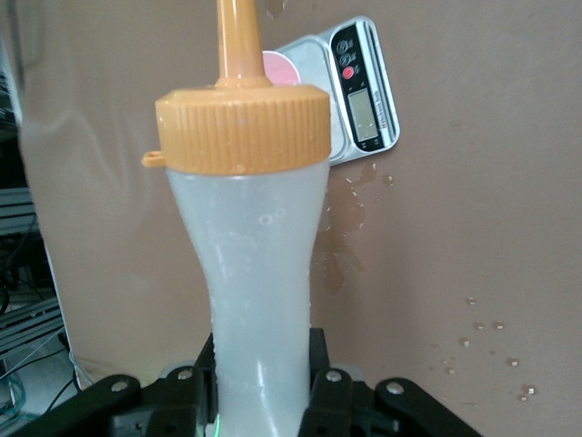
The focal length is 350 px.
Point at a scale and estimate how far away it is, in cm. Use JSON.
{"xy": [340, 59], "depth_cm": 39.6}
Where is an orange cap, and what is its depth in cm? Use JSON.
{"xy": [243, 125], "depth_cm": 8.9}
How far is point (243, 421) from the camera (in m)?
0.125
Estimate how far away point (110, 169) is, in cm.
59.1
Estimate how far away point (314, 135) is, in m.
0.097
